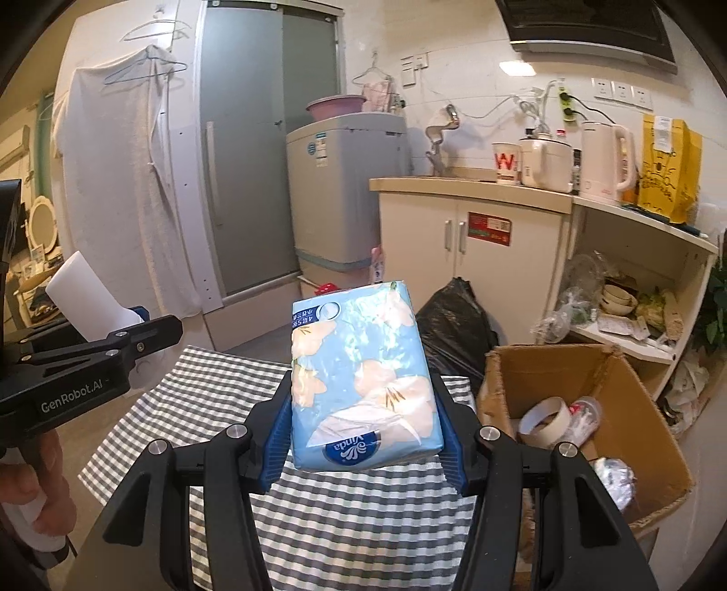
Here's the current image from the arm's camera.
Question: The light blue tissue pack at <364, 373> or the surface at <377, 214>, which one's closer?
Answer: light blue tissue pack at <364, 373>

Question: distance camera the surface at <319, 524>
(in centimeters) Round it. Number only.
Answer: 23

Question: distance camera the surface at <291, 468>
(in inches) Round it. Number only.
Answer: 12

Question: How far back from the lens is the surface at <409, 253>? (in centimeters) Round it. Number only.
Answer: 103

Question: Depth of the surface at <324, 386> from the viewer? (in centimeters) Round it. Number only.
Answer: 10

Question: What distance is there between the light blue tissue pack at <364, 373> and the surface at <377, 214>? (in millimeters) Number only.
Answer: 1154

